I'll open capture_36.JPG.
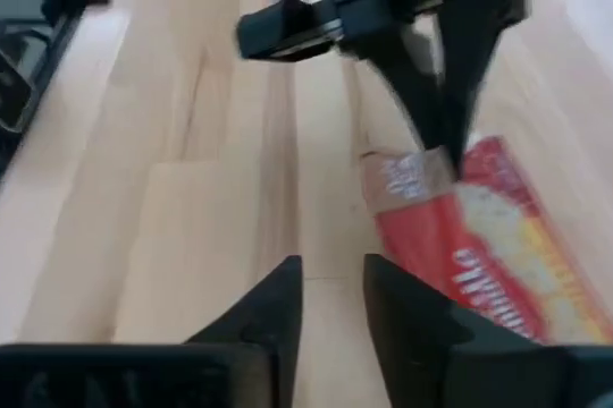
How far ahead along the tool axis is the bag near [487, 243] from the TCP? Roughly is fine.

5 centimeters

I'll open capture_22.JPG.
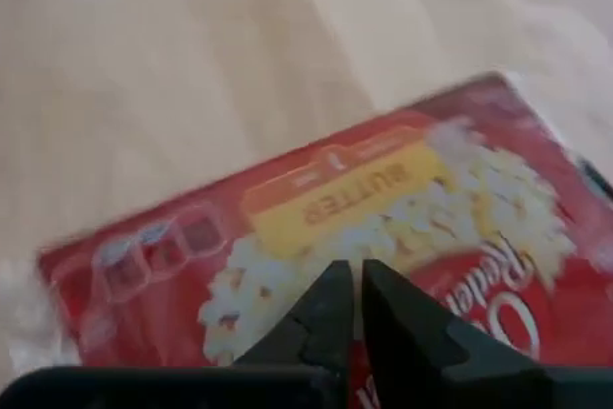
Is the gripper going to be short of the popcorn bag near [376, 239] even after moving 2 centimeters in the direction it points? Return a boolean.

false

